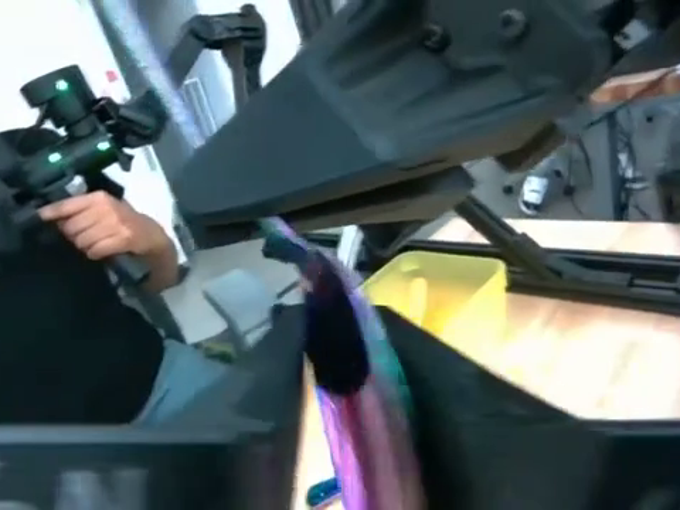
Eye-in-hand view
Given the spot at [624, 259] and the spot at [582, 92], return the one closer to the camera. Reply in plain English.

The spot at [582, 92] is closer.

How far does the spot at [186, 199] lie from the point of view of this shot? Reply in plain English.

It's 9.1 centimetres away.

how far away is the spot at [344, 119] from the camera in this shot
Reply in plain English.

Roughly 9.4 centimetres from the viewpoint.

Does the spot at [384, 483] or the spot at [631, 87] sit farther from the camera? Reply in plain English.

The spot at [631, 87] is farther.

